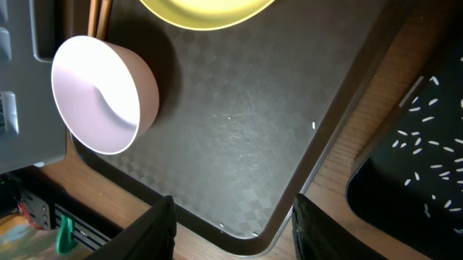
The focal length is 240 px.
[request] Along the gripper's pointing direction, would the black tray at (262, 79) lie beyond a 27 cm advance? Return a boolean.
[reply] False
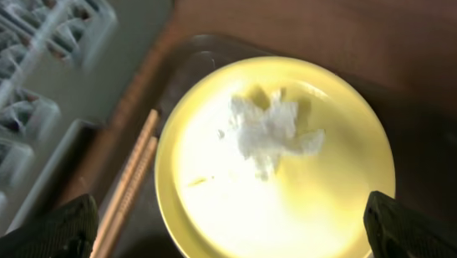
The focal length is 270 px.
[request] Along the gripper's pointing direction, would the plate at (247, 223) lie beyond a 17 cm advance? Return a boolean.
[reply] False
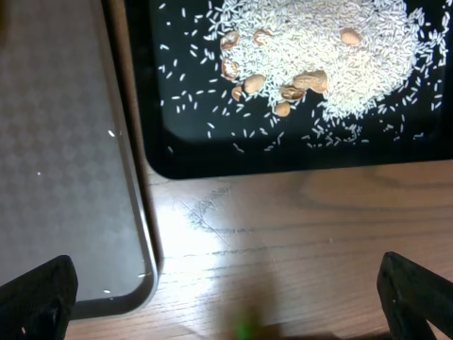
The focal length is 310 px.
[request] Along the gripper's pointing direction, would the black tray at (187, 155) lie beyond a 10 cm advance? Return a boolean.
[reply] True
